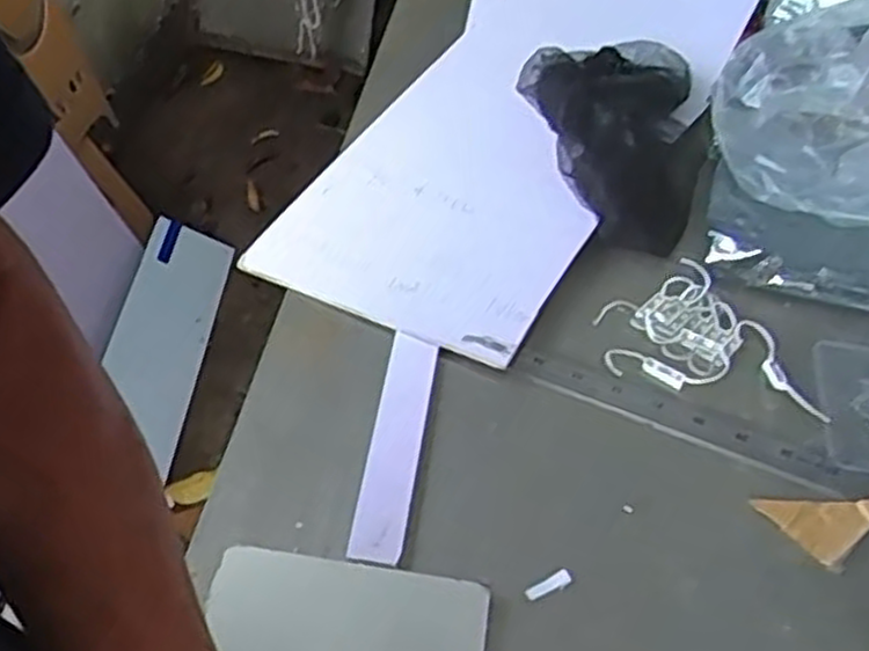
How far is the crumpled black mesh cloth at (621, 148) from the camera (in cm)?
68.0
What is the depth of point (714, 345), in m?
0.56
